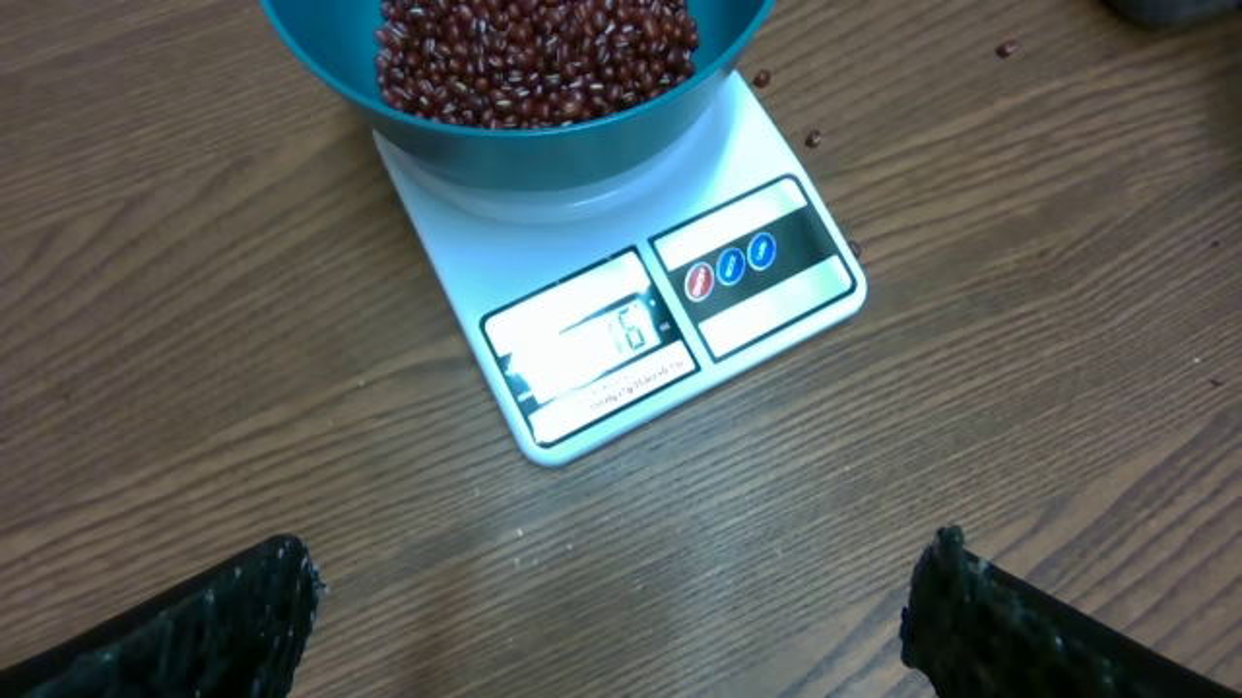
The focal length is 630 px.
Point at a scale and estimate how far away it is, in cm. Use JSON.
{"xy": [635, 282], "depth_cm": 24.5}
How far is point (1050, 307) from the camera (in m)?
0.27
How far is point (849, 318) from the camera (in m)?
0.26
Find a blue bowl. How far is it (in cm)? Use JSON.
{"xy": [546, 158], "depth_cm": 18.5}
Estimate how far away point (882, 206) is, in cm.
27.9
